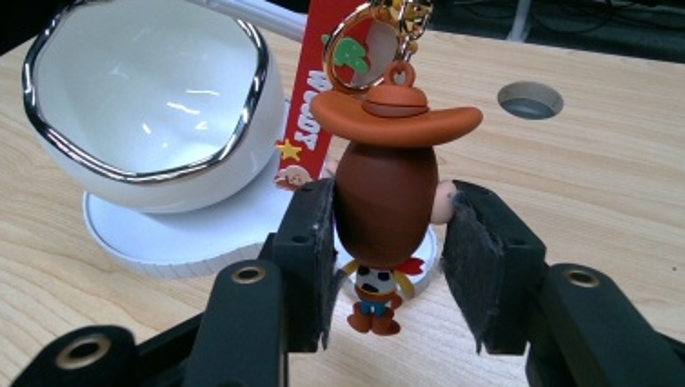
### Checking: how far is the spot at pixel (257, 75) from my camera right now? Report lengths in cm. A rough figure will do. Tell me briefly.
Estimated at 21 cm.

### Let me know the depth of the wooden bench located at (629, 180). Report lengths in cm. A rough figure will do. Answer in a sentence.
I'd say 25 cm.

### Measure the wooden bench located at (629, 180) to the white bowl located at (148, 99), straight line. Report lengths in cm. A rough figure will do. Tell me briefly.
Somewhere around 32 cm.

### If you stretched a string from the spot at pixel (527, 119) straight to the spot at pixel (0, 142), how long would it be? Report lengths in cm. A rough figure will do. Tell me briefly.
roughly 44 cm

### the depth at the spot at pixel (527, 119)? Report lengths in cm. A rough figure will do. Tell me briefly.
Looks like 30 cm.

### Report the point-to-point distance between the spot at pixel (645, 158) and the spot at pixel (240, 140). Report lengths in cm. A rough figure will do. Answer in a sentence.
It's about 26 cm.

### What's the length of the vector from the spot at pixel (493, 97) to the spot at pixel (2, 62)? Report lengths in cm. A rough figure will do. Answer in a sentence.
They're about 51 cm apart.

